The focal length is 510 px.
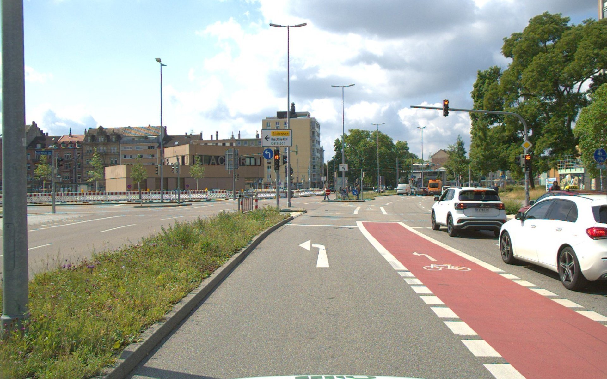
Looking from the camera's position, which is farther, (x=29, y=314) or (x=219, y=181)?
(x=219, y=181)

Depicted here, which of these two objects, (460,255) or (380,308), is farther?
(460,255)

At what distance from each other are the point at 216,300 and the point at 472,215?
11.2 metres

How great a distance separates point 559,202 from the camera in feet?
29.5

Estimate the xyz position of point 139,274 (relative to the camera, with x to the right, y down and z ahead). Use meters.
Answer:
(-2.38, 1.18, 7.17)

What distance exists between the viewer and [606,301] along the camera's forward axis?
7115 mm

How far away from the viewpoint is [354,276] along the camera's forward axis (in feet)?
28.8

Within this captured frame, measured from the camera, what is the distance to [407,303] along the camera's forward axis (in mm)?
6772

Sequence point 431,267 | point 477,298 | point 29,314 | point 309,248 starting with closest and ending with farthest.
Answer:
1. point 29,314
2. point 477,298
3. point 431,267
4. point 309,248

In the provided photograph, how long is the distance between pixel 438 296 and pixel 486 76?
65259 millimetres

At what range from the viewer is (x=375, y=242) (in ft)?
47.0

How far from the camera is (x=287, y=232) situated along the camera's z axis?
16944mm

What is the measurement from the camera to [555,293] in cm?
755

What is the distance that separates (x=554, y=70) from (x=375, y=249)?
49199 mm

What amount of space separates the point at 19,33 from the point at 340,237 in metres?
11.9

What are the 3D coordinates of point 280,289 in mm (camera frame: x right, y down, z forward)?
(-411, 1458, 7543)

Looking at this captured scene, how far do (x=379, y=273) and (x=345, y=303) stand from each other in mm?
2523

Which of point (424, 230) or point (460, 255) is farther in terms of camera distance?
point (424, 230)

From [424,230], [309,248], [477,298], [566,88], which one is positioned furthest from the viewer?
[566,88]

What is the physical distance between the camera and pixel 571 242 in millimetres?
8050

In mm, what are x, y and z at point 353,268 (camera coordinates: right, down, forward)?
(848, 1487, 9681)

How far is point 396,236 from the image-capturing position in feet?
53.8

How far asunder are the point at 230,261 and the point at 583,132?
78.0 feet
